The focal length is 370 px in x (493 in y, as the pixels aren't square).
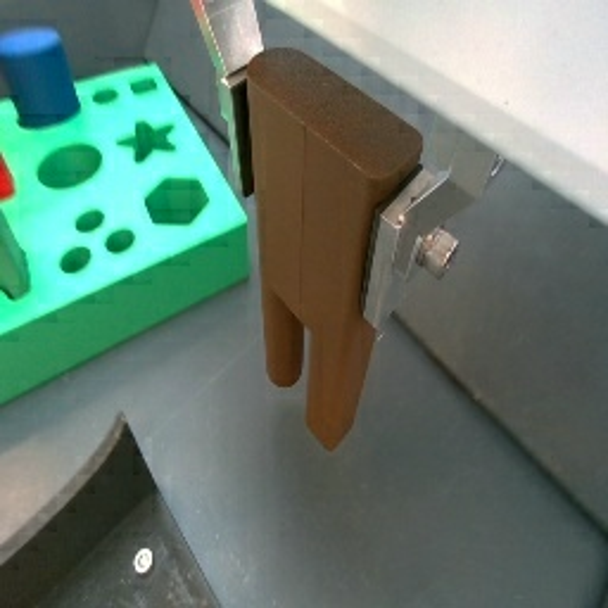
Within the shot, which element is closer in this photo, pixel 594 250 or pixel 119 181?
pixel 594 250

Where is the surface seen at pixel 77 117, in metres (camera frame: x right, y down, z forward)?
(-0.212, -0.135, 0.353)

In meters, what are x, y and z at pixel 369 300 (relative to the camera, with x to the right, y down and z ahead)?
(0.025, -0.001, 0.126)

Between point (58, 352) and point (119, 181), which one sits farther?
point (119, 181)

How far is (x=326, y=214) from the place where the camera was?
121mm

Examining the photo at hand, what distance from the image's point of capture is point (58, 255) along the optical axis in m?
0.27

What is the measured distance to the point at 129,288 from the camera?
269 mm

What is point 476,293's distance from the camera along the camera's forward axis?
28.4 centimetres

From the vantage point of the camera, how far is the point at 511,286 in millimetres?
271

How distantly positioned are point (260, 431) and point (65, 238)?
0.592 ft

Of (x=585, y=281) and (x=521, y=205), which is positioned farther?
(x=521, y=205)

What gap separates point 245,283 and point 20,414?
18.1 centimetres

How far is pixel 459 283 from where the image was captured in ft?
0.95

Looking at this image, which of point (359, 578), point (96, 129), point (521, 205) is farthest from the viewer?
point (96, 129)

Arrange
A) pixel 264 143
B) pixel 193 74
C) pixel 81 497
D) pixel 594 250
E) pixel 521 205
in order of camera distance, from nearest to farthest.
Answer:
pixel 264 143, pixel 81 497, pixel 594 250, pixel 521 205, pixel 193 74

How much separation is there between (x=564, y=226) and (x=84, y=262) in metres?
0.35

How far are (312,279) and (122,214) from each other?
211mm

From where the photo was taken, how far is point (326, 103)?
0.381ft

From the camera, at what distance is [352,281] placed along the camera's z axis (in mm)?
127

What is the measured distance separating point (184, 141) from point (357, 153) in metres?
0.28

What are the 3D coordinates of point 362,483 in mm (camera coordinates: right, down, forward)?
(44, 92, 252)

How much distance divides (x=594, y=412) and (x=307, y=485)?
19.4 cm

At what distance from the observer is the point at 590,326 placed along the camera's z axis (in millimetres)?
246
